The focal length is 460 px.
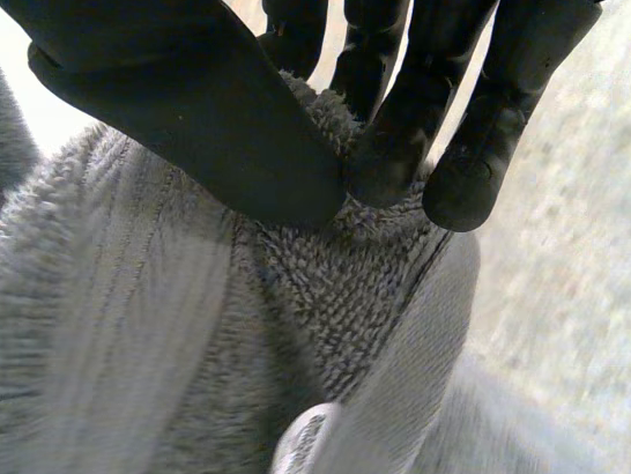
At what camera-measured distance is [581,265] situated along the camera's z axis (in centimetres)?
52.5

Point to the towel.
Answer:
[175,341]

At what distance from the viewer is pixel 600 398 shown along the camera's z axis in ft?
1.659

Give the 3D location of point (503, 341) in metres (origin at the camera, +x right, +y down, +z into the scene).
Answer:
(0.230, 0.128, 0.559)

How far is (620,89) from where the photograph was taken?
20.56 inches

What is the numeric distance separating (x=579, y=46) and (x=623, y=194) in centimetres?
18.7

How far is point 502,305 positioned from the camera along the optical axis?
563mm

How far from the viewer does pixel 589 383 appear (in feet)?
1.678

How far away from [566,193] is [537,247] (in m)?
0.072

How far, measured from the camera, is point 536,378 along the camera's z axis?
0.537 m

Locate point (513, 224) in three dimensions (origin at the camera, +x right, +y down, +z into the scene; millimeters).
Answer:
(245, -15, 565)

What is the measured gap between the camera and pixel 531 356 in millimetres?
542

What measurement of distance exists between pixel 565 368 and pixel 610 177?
225mm

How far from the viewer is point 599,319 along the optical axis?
20.19 inches

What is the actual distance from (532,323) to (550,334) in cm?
2.3
